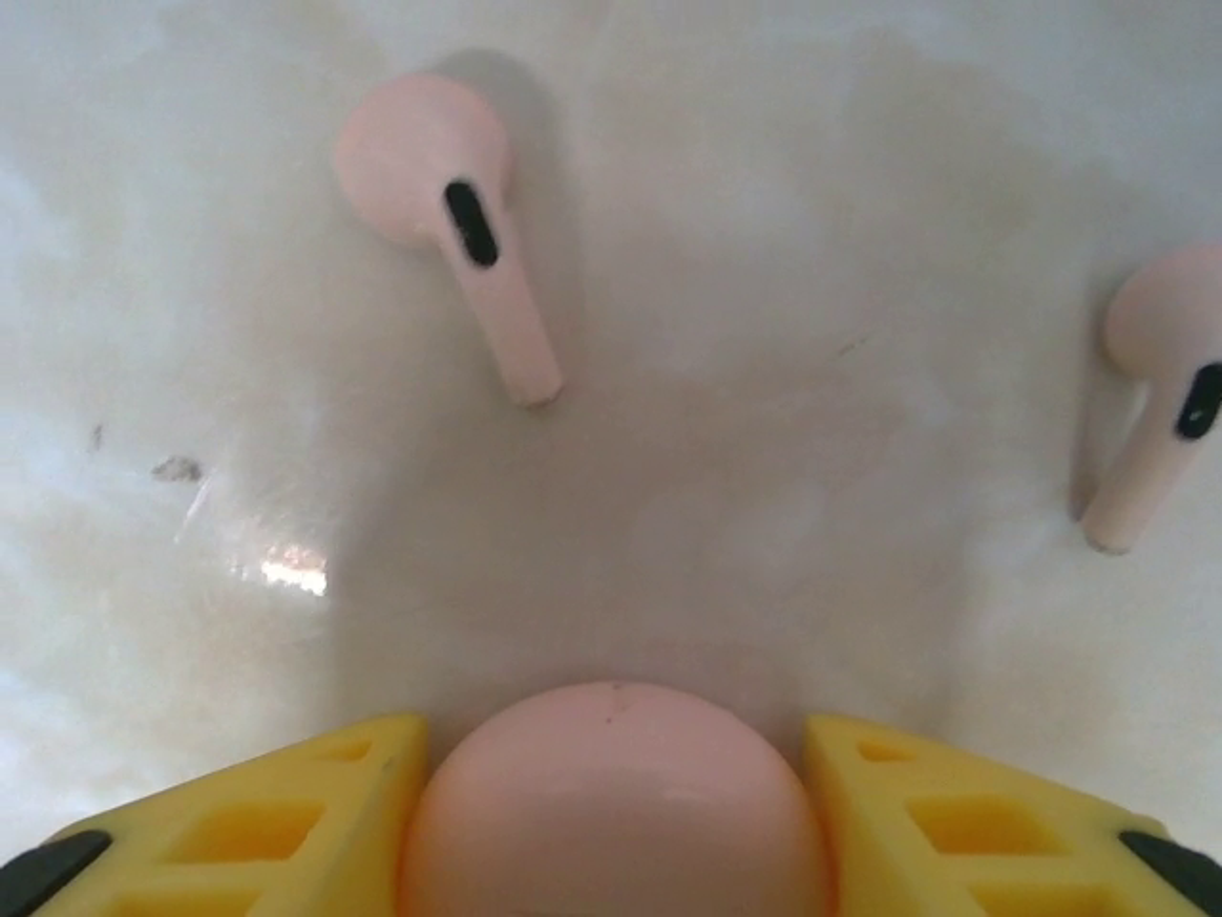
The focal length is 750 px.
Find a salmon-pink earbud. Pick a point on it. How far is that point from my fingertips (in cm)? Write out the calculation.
Where the fingertips would meet: at (616, 750), depth ≈ 9.3 cm
Salmon-pink earbud: at (1165, 316), depth ≈ 7.5 cm
Ahead = object depth - fingertip depth = 7.5 - 9.3 = -1.8 cm
Right of the fingertips ≈ 5.5 cm
Down from the fingertips ≈ -5.0 cm
Total distance = √(ahead² + right² + down²) = √((-1.8)² + 5.5² + (-5.0)²) = 7.6 cm
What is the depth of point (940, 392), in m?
0.082
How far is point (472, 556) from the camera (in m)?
0.088
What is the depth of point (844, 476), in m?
0.085
